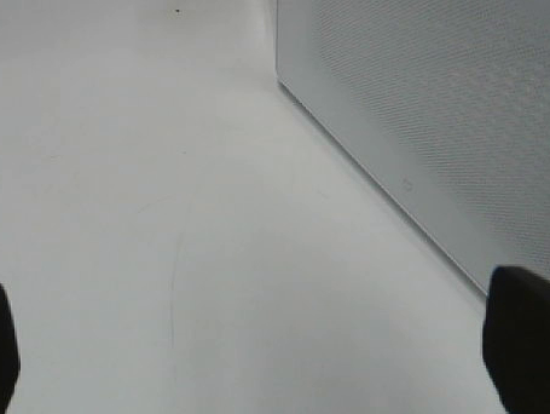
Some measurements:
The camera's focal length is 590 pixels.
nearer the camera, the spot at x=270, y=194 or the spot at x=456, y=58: The spot at x=456, y=58
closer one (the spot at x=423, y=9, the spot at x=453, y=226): The spot at x=423, y=9
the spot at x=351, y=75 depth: 42.8 cm
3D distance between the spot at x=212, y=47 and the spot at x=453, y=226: 30.8 cm
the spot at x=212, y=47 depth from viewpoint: 58.3 cm
